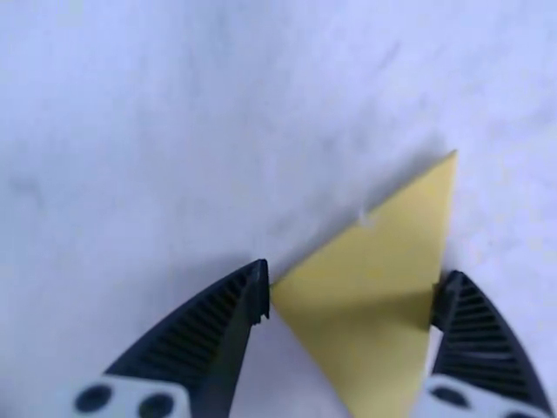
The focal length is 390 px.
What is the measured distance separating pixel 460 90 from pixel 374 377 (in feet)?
0.314

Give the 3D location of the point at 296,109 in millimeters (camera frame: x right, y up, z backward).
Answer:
(8, 33, -137)

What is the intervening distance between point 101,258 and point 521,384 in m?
0.143

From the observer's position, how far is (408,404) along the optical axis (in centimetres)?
12.6

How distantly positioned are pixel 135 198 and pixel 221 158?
3.8 centimetres

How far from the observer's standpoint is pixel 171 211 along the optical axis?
15.0cm

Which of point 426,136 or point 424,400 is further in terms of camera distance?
point 426,136

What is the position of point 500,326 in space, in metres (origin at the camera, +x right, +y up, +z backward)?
(0.055, -0.030, -0.096)

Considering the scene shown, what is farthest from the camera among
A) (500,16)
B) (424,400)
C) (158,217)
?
(158,217)

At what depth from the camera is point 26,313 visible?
0.167m

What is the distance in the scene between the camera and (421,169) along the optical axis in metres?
0.131

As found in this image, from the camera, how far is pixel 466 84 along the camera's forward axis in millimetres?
126

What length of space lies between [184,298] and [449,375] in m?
0.099

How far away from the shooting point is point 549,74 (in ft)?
0.393

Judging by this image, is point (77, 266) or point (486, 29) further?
point (77, 266)

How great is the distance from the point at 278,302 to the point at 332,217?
0.034 metres

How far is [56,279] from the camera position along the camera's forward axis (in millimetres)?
163

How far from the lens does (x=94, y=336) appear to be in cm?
16.0

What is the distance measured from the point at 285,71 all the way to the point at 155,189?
0.065 m

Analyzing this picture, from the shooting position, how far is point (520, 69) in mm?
122

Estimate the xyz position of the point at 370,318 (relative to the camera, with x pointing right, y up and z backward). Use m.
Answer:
(0.031, -0.036, -0.126)

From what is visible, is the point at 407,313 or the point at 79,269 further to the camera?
the point at 79,269

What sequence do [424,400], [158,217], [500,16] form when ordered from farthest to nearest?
[158,217] > [500,16] > [424,400]
